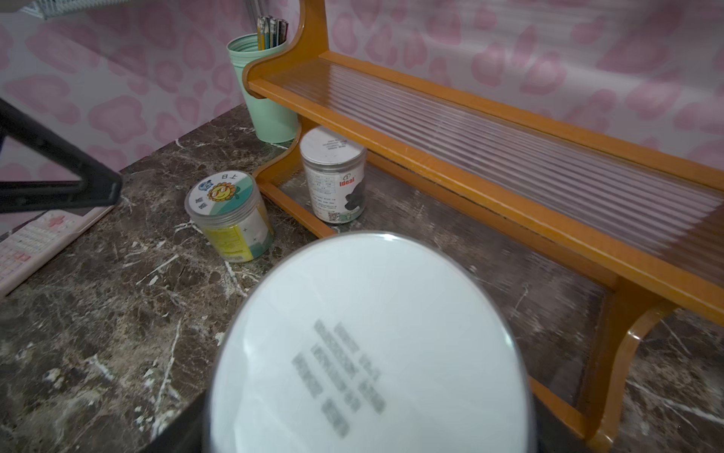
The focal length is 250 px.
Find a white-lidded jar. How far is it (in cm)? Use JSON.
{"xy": [333, 156], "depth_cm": 30.4}
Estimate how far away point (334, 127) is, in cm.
26.6
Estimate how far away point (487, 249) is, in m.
0.35
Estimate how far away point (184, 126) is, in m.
0.60
